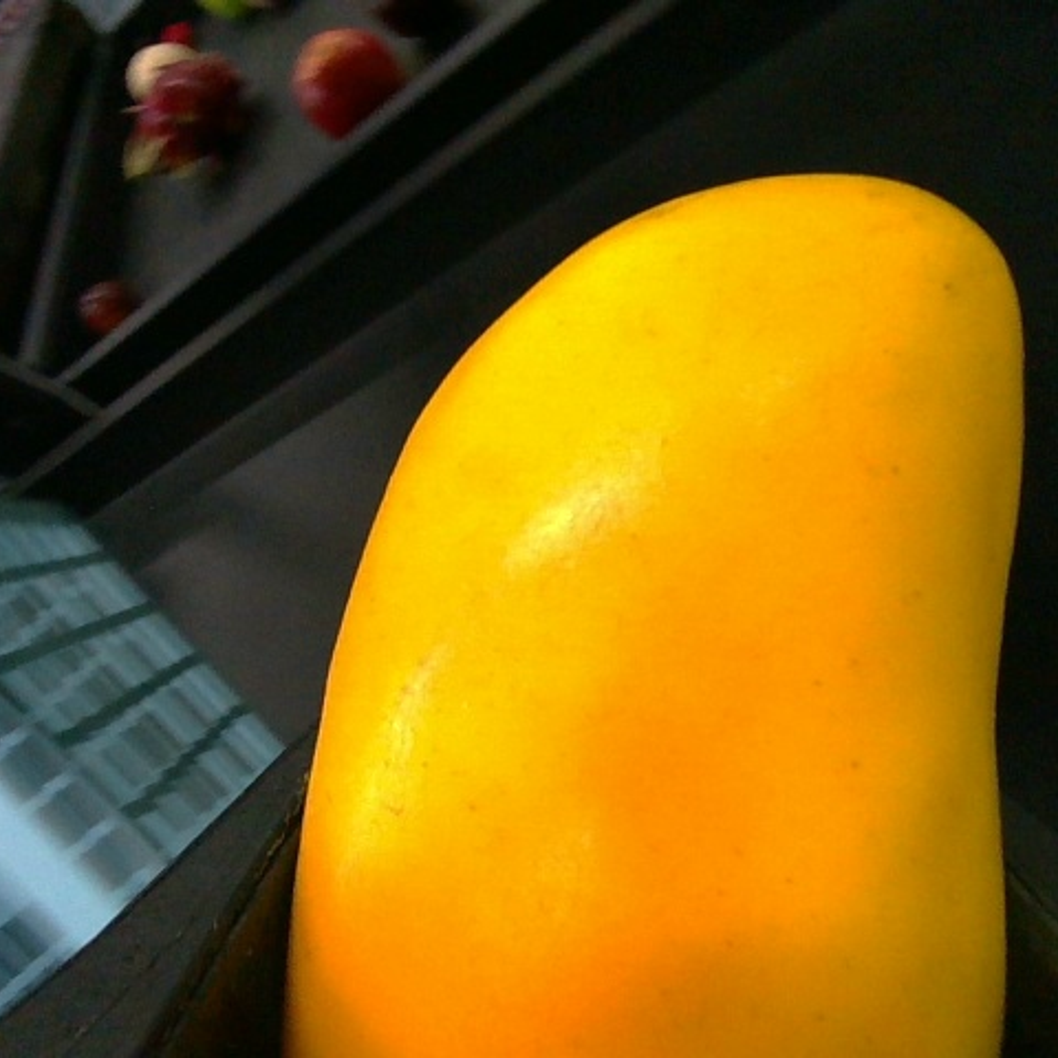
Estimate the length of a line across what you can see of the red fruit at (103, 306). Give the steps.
Actual size ~ 6.0 cm
Edge pixels: (85, 325), (124, 286)
Size in pixels = sqrt((124 - 85)**2 + (325 - 286)**2) = 55 px
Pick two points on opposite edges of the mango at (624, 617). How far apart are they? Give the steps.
Actual size ~ 5.2 cm
Edge pixels: (347, 608), (999, 630)
Size in pixels = sqrt((999 - 347)**2 + (630 - 608)**2) = 652 px
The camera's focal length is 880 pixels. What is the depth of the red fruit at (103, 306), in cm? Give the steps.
Depth = focal length * actual size / size in pixels = 880 * 6.0 / 55 = 96.0 cm
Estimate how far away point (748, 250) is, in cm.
6.8
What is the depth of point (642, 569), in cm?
6.3
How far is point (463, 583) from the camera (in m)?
0.07
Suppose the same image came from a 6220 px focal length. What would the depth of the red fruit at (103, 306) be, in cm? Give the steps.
Depth = focal length * actual size / size in pixels = 6220 * 6.0 / 55 = 678.5 cm
